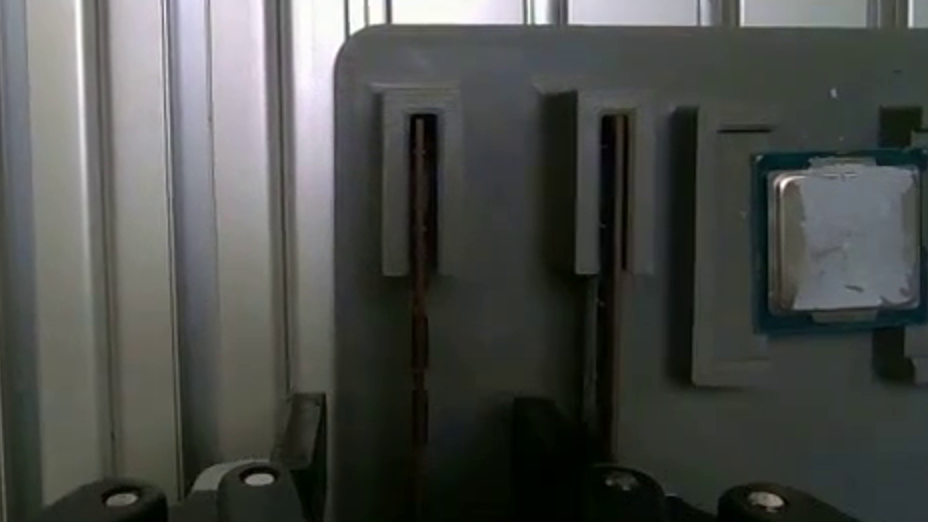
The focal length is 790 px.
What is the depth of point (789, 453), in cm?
17.2
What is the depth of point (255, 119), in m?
0.17
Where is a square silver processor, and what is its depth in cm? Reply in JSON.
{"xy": [847, 217], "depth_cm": 15.8}
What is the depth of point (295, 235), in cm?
17.3
